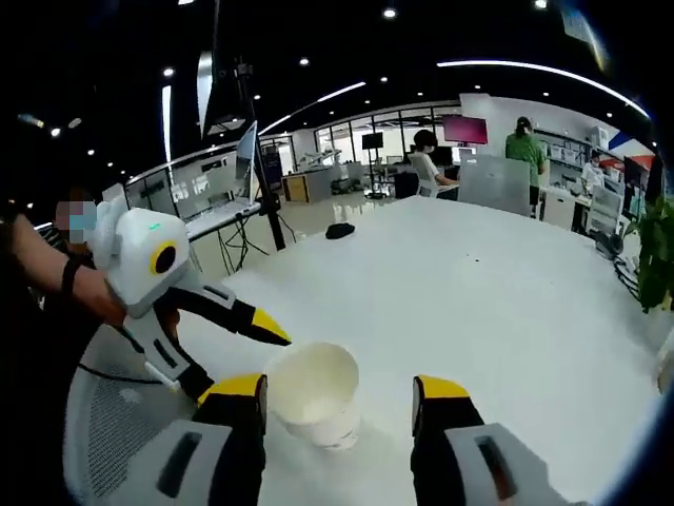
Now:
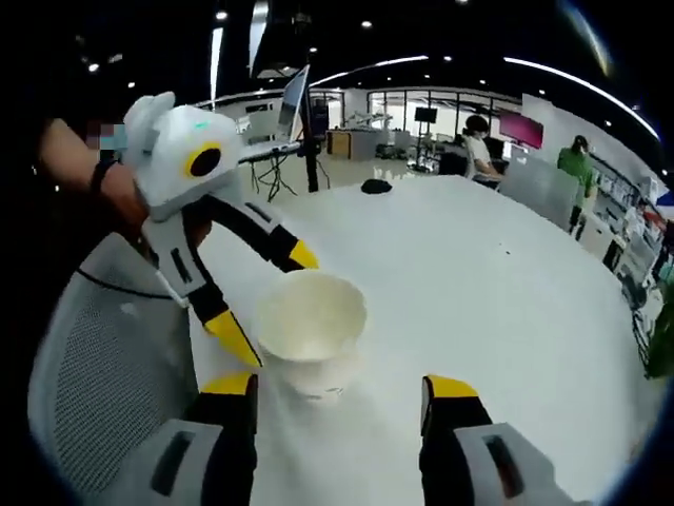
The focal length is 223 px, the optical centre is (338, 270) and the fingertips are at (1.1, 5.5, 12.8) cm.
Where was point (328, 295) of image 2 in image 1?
[321, 362]
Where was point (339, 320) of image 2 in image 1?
[336, 379]
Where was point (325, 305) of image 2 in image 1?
[322, 370]
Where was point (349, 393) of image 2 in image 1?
[360, 434]
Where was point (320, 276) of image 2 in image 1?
[311, 348]
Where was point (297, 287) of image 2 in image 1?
[295, 362]
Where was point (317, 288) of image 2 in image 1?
[311, 359]
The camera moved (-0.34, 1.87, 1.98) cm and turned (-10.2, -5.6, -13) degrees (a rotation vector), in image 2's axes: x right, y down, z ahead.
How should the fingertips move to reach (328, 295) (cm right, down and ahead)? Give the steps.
Match in image 1: (321, 362)
Lens distortion: too large to triangulate
Depth by eye: about 15.7 cm
Right of the camera = (x - centre x) * depth / focal length = (328 - 338) * 15.7 / 223 = -0.7 cm
Down from the camera = (y - centre y) * depth / focal length = (295 - 270) * 15.7 / 223 = 1.8 cm
Offset = (right, down, depth) - fingertips = (-0.7, 1.8, 15.7) - (1.1, 5.5, 12.8) = (-1.8, -3.7, 2.9) cm
Between the fingers? no
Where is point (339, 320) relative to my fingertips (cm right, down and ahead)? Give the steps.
Match in image 1: (336, 379)
Lens distortion: too large to triangulate
Depth by eye: about 15.0 cm
Right of the camera = (x - centre x) * depth / focal length = (339 - 338) * 15.0 / 223 = 0.1 cm
Down from the camera = (y - centre y) * depth / focal length = (320 - 270) * 15.0 / 223 = 3.4 cm
Offset = (right, down, depth) - fingertips = (0.1, 3.4, 15.0) - (1.1, 5.5, 12.8) = (-1.0, -2.1, 2.2) cm
Between the fingers? no
